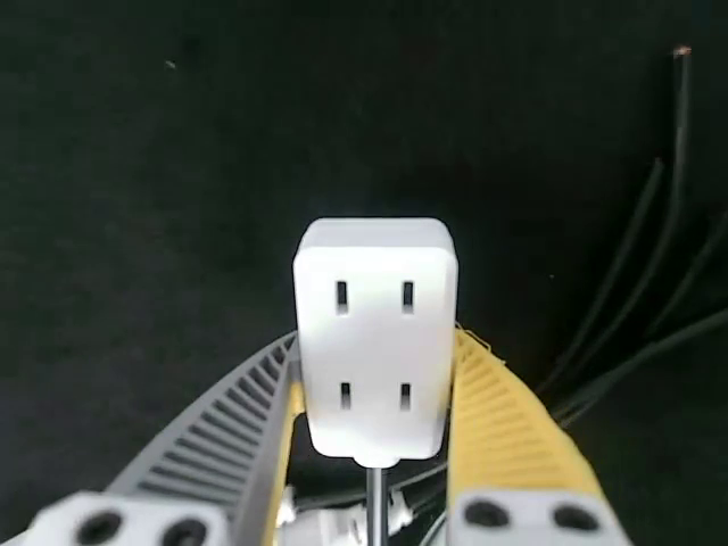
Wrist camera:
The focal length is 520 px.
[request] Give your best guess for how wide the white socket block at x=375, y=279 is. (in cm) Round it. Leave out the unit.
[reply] 3
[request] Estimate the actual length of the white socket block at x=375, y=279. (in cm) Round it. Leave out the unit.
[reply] 5
